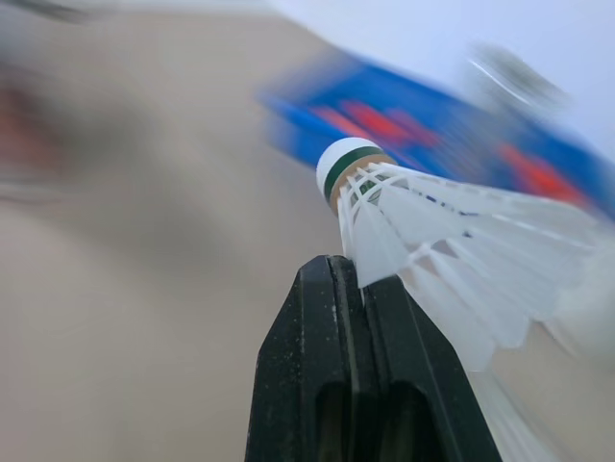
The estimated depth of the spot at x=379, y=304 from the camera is 7 centimetres.
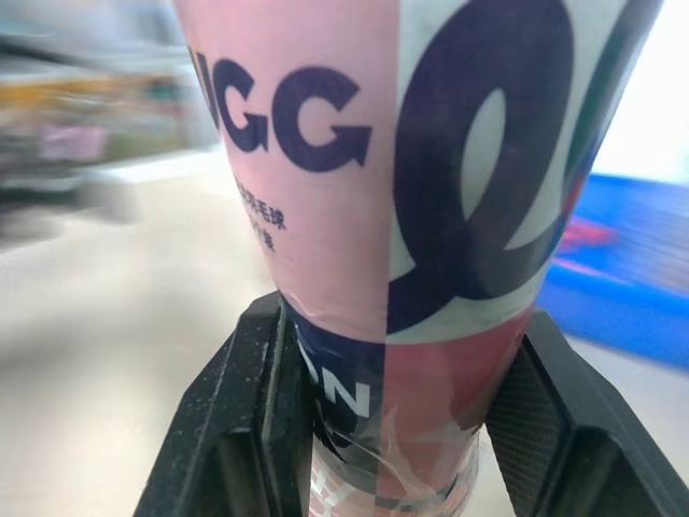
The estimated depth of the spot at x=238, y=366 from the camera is 6 centimetres.
